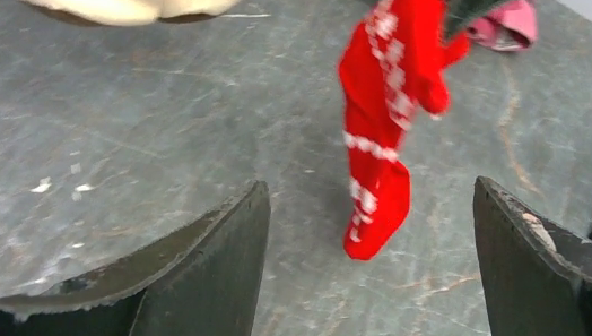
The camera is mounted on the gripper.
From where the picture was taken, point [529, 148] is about 45 cm away.
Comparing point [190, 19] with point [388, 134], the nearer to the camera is point [388, 134].
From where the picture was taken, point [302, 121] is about 43 cm away.
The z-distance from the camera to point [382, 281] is 36 cm.
